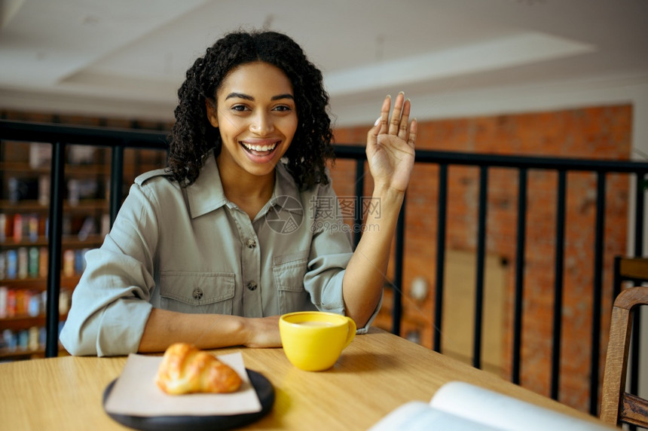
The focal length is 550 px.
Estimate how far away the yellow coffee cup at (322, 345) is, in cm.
68.4
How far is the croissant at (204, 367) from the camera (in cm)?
55.6
